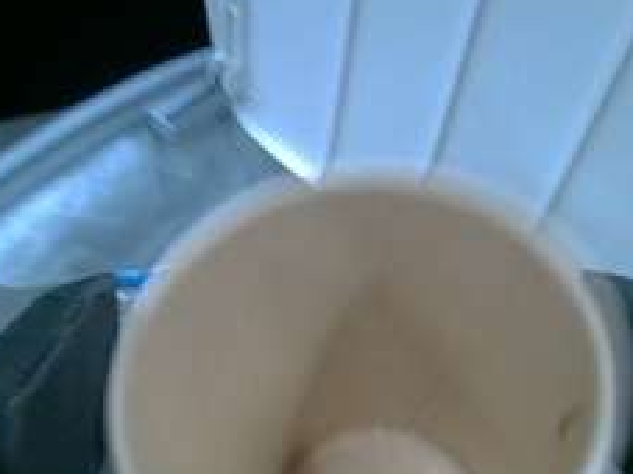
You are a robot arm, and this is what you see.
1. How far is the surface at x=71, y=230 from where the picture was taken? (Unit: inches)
approx. 6.9 in
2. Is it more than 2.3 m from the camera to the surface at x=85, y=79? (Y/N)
N
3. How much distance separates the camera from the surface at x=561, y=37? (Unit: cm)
approx. 13.0 cm
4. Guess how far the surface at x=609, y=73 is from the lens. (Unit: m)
approx. 0.127 m
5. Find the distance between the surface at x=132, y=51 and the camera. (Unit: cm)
approx. 141.3 cm
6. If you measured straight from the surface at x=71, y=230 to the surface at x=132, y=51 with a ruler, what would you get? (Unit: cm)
approx. 135.7 cm
